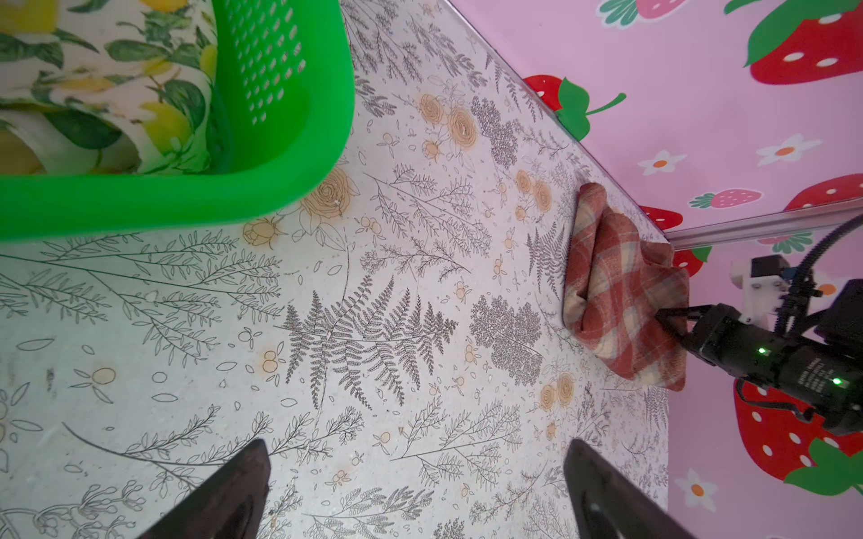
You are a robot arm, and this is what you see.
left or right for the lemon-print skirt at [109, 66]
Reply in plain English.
Relative to my fingers, the lemon-print skirt at [109, 66] is on my left.

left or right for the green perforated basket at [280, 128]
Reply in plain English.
Relative to my fingers, the green perforated basket at [280, 128] is on my left.

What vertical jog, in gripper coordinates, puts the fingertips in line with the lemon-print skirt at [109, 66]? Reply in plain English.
For the arm to point straight at the lemon-print skirt at [109, 66], its up/down shift in gripper coordinates is 10.7 centimeters up.

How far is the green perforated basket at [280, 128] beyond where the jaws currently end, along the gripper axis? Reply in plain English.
The axial distance from the jaws to the green perforated basket at [280, 128] is 12.3 centimeters.

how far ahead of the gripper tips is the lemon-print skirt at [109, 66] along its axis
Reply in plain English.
The lemon-print skirt at [109, 66] lies ahead of the gripper tips, along the gripper axis, by 9.2 centimeters.

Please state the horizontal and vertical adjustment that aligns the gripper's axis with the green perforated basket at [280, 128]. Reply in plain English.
The sideways and vertical offset from the gripper's axis to the green perforated basket at [280, 128] is 7.4 centimeters to the left and 8.4 centimeters up.

